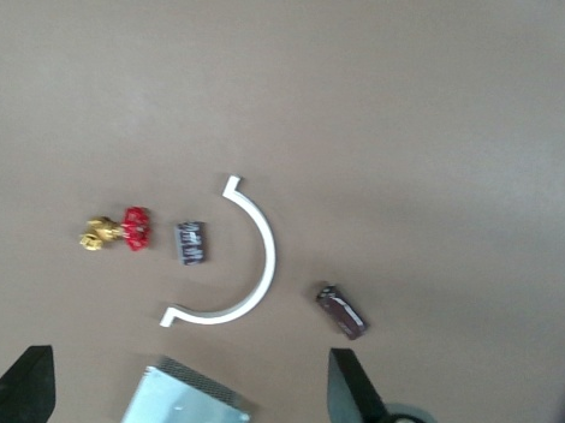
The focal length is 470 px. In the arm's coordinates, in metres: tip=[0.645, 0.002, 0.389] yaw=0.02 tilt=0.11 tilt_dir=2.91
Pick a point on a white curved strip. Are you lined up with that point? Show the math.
White curved strip: pixel (231, 192)
Where the gripper would land: (246, 229)
Error right in the picture ≈ -0.016 m
Error up in the picture ≈ 0.044 m
Picture right, in the arm's axes = (cos(yaw), sin(yaw)) = (cos(0.02), sin(0.02)) = (1.000, 0.020)
Picture up, in the arm's axes = (-sin(yaw), cos(yaw)) = (-0.020, 1.000)
Move = error right × picture right + error up × picture up = -0.016 × (1.000, 0.020) + 0.044 × (-0.020, 1.000) = (-0.017, 0.044) m
Target = tip + move = (0.645, 0.002) + (-0.017, 0.044) = (0.628, 0.046) m
Length of the move = √((-0.017)² + 0.044²) = 0.047 m
Lined up (within 0.02 m)? 0.047 ≥ 0.02, so no
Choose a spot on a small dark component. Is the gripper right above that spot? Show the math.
Small dark component: pixel (332, 301)
Where the gripper would land: (246, 229)
Error right in the picture ≈ 0.097 m
Error up in the picture ≈ -0.081 m
Picture right, in the arm's axes = (cos(yaw), sin(yaw)) = (cos(0.02), sin(0.02)) = (1.000, 0.020)
Picture up, in the arm's axes = (-sin(yaw), cos(yaw)) = (-0.020, 1.000)
Move = error right × picture right + error up × picture up = 0.097 × (1.000, 0.020) + (-0.081) × (-0.020, 1.000) = (0.099, -0.079) m
Target = tip + move = (0.645, 0.002) + (0.099, -0.079) = (0.744, -0.077) m
Length of the move = √(0.099² + (-0.079)²) = 0.127 m
Lined up (within 0.02 m)? 0.127 ≥ 0.02, so no
